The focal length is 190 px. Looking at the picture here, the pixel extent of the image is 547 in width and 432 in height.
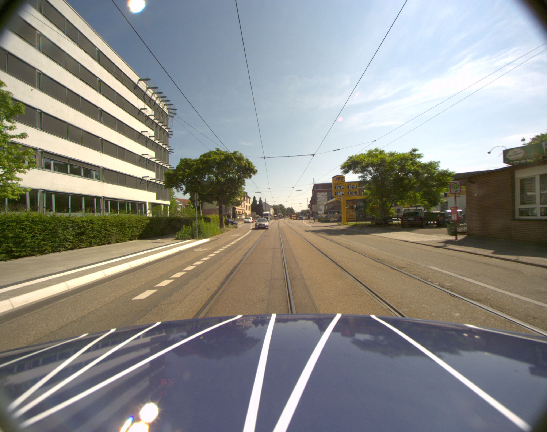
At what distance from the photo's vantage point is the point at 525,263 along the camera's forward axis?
600 centimetres

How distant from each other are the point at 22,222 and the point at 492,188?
69.9 feet

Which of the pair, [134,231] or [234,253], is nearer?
[234,253]

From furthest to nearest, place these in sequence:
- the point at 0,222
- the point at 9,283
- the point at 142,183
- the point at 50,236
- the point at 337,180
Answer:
the point at 337,180
the point at 142,183
the point at 50,236
the point at 0,222
the point at 9,283

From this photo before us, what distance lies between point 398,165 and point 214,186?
21.1 m

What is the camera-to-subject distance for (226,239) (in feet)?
49.8

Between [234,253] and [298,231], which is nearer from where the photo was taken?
[234,253]

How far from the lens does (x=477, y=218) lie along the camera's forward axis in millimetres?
10441

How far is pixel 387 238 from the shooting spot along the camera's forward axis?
1312 centimetres

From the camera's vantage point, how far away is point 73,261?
778cm

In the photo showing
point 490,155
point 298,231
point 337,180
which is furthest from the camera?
point 337,180

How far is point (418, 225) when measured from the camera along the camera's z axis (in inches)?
721

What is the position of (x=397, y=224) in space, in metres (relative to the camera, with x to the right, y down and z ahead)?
(13.60, 0.75, 21.33)

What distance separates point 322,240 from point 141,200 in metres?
24.9

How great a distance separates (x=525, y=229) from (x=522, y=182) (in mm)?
2150

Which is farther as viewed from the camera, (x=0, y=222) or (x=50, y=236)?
(x=50, y=236)

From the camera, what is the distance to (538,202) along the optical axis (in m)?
8.17

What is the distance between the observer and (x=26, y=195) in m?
16.5

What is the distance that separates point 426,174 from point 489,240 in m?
12.3

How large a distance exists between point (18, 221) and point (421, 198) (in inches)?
1243

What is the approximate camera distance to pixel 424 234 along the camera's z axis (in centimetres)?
1430

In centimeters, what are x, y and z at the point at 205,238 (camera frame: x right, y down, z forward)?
(-525, 155, 1466)

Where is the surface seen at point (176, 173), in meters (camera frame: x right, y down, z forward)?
(-10.26, -4.67, 20.08)
